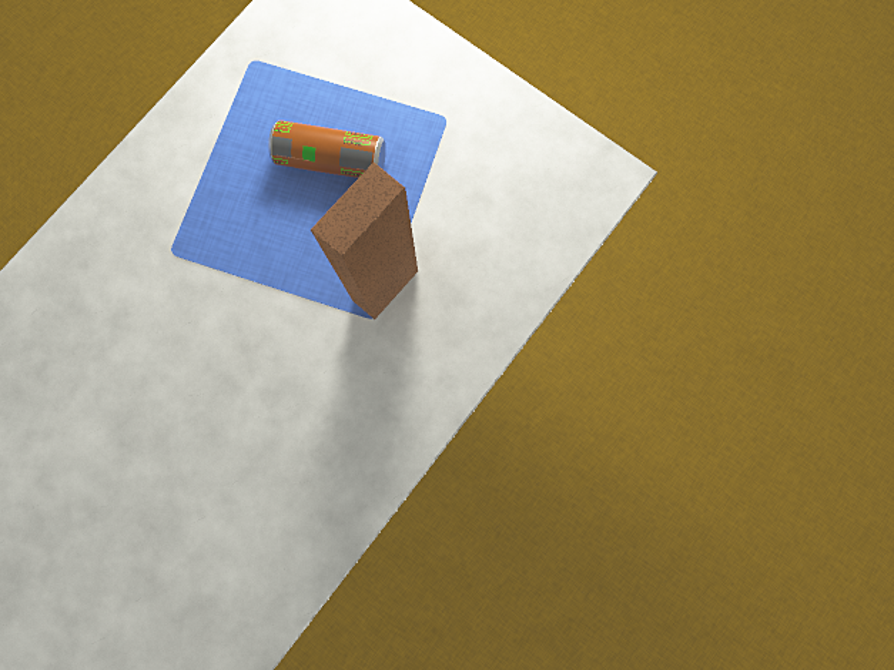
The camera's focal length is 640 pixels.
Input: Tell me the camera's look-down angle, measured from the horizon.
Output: 79 deg
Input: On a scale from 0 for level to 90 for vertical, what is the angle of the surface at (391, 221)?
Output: 90 deg
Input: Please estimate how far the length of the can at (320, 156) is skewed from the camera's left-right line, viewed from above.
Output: 10 deg
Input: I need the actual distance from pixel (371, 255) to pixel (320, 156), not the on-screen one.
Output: 9.2 inches
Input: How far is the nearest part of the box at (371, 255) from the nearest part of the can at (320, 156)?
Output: 3.5 inches
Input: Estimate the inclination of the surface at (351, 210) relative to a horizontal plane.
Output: 0 deg
